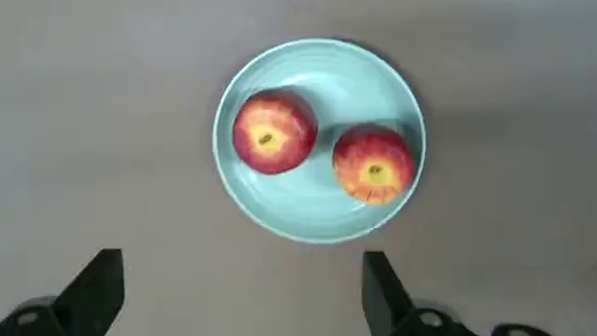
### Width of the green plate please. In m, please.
0.20 metres

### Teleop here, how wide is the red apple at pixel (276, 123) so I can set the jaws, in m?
0.07 metres

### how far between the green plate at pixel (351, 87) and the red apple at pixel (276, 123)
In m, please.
0.09 metres

